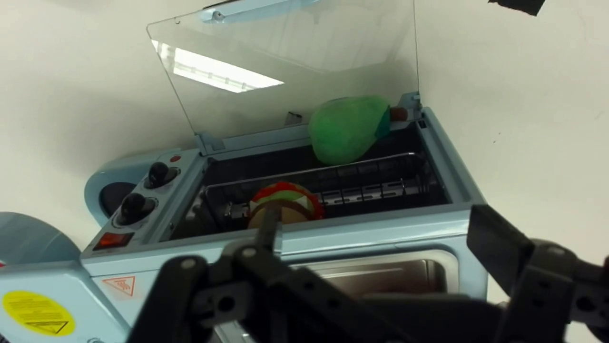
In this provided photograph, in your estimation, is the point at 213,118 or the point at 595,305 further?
the point at 213,118

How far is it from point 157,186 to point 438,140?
277 mm

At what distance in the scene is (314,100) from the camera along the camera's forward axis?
1.311ft

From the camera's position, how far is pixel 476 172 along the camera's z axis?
0.436 metres

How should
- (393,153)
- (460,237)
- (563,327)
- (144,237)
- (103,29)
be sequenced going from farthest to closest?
(103,29) > (393,153) > (144,237) > (460,237) > (563,327)

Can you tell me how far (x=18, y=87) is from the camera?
421 millimetres

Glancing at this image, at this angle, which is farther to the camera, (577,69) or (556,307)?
(577,69)

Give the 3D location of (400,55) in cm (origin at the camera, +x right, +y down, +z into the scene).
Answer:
(9.8, -12.3, 36.6)

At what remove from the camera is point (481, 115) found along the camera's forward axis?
39.5 cm

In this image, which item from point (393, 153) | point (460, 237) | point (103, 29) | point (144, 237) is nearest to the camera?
point (460, 237)

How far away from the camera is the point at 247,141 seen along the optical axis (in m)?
0.393

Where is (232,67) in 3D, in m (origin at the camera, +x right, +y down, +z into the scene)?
(-0.081, -0.117, 0.386)

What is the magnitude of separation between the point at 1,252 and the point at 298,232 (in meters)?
0.282

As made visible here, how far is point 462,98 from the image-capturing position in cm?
38.6

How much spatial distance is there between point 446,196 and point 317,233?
0.321ft

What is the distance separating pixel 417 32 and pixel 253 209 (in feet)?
0.792

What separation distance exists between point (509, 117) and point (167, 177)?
0.382 metres

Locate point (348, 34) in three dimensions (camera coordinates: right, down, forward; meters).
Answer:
(0.043, -0.142, 0.358)

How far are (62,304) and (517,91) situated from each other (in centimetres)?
49.0

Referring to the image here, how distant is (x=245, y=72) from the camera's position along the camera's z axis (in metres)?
0.388

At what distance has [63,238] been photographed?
370 mm

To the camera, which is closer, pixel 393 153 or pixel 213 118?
pixel 393 153

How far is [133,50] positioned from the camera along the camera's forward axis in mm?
384
